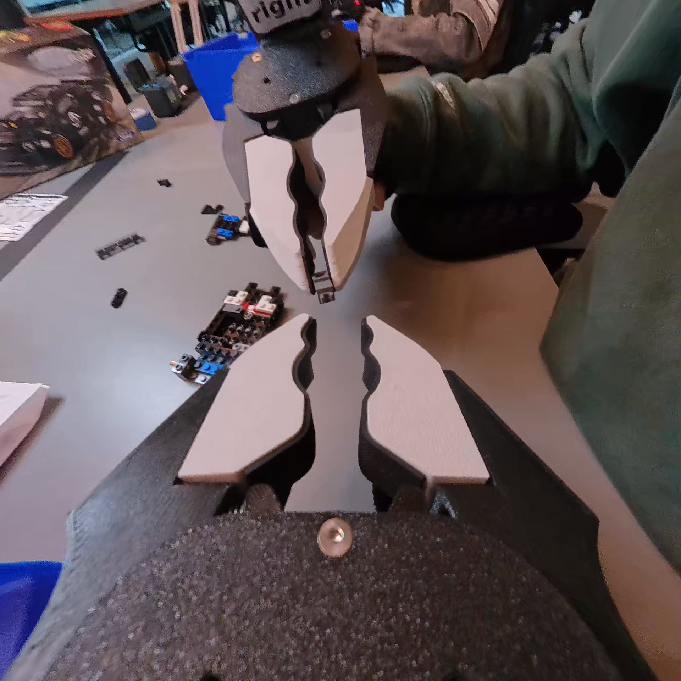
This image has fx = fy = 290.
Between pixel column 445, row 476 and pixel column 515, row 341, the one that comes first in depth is pixel column 445, row 476.
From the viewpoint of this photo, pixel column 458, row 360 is 21.0 centimetres away.
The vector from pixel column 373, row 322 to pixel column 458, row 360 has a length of 11.9 centimetres.
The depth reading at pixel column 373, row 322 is 11.8 centimetres.
